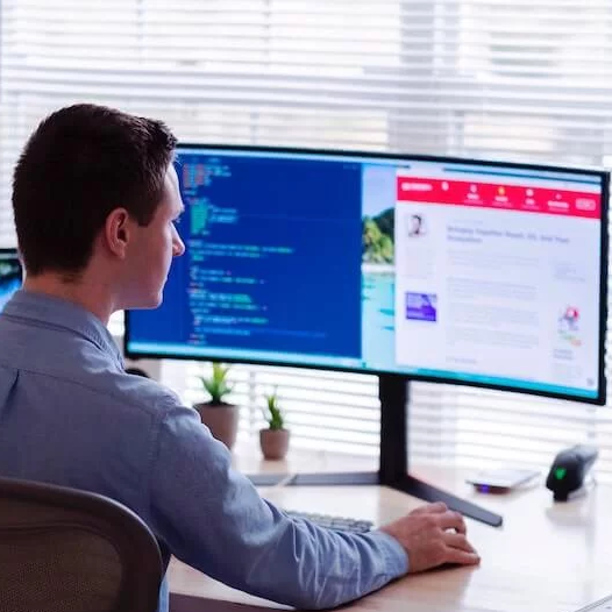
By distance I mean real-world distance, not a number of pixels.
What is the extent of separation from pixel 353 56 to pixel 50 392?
2435mm

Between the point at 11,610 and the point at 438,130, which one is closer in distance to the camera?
the point at 11,610

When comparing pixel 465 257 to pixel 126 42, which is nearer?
pixel 465 257

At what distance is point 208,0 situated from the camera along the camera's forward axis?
17.5ft

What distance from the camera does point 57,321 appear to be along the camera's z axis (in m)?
2.94

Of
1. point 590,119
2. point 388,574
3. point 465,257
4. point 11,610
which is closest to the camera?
point 11,610

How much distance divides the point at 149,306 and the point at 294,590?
43cm

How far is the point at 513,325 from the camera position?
398 cm

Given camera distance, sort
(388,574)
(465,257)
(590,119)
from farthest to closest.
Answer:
(590,119), (465,257), (388,574)

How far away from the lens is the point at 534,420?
497 cm

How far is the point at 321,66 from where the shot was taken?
5.18 metres

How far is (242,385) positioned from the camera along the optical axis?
540 cm

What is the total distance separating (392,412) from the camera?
167 inches

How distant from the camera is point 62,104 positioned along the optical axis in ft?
18.4

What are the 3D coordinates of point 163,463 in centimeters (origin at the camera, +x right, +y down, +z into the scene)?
(-16, 18, 279)

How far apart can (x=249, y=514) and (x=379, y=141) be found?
2260mm

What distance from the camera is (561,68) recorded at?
4820 mm

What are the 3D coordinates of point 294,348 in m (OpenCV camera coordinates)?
(-0.02, 0.07, 4.25)

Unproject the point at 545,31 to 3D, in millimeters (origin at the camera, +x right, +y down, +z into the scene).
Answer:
(472, -541, 4829)

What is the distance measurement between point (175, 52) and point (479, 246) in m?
1.60

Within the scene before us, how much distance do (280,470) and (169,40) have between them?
4.47 ft

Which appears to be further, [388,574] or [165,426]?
[388,574]

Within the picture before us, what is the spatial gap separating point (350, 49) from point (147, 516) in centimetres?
243
